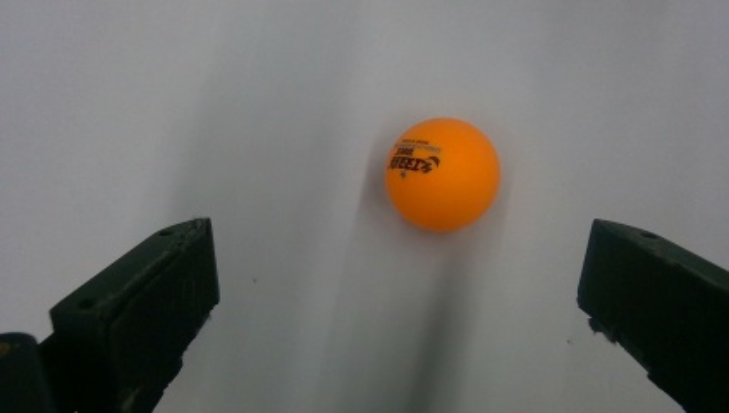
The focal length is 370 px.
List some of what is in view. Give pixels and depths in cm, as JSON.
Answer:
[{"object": "ball", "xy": [442, 174], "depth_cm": 11.8}]

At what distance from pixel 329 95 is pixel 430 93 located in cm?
4.5

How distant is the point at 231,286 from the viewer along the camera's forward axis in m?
0.16

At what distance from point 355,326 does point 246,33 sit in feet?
0.47

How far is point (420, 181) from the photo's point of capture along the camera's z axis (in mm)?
120

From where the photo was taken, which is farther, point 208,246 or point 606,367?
point 606,367

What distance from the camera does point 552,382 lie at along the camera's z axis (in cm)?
14.2

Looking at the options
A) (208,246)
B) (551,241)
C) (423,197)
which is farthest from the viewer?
(551,241)

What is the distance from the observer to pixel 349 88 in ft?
0.55

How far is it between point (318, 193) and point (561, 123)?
0.11 meters

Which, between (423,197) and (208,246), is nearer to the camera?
(208,246)

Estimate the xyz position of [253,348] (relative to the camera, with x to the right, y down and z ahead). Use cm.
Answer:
(-4.7, 6.0, 15.7)

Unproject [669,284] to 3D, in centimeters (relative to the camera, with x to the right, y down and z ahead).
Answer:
(5.2, 1.3, 6.3)

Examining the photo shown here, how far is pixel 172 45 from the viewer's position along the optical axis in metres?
0.18

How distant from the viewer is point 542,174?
153 millimetres

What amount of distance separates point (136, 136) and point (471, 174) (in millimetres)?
156

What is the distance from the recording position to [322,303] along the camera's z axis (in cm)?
15.7

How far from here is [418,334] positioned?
0.493 feet
